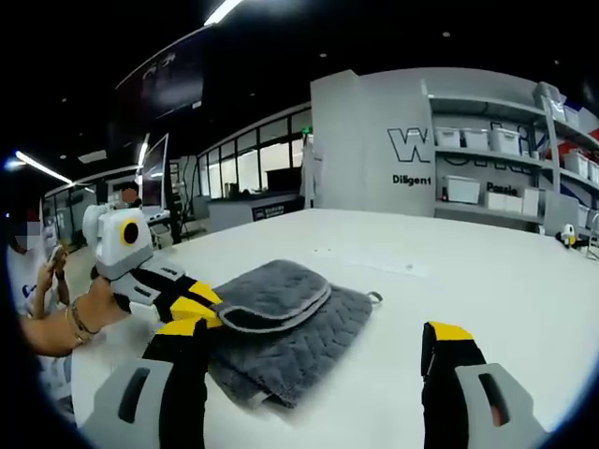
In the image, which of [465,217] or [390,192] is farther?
[390,192]

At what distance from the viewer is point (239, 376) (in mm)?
129

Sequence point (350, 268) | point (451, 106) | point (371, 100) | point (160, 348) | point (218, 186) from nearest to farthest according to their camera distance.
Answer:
point (160, 348) < point (350, 268) < point (451, 106) < point (371, 100) < point (218, 186)

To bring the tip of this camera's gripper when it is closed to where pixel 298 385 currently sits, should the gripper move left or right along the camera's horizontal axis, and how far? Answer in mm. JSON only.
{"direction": "left", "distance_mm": 21}

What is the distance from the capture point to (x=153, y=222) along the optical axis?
442 mm

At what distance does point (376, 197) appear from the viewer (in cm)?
255.3

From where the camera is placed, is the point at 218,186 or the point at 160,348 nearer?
the point at 160,348

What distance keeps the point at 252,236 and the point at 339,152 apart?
2324 mm

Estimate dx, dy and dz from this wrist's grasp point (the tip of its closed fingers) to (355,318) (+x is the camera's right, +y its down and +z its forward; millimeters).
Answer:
(38, 39, 75)

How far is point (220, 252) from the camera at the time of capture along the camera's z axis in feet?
1.697

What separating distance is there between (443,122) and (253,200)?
8.412ft

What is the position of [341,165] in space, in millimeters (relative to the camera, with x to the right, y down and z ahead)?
(422, -957, 2635)

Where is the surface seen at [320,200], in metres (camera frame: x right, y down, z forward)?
(0.143, -0.488, 2.912)

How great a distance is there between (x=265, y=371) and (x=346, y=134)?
111.57 inches

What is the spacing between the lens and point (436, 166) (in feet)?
6.497

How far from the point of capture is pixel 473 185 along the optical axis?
58.90 inches

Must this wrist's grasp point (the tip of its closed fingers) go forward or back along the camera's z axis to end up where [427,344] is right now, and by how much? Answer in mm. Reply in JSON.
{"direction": "back", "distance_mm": 37}

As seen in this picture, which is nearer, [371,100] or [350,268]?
[350,268]

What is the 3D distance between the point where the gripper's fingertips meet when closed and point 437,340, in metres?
0.075

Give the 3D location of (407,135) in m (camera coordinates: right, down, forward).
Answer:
(1.239, -1.264, 2.099)

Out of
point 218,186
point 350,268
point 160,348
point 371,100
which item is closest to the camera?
point 160,348

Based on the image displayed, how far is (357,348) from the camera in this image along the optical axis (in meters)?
0.184

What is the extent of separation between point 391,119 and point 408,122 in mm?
231

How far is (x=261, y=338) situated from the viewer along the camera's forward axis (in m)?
0.166

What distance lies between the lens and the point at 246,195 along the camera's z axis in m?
2.549

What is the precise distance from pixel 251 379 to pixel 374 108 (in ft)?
9.491

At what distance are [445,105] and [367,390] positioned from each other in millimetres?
2426
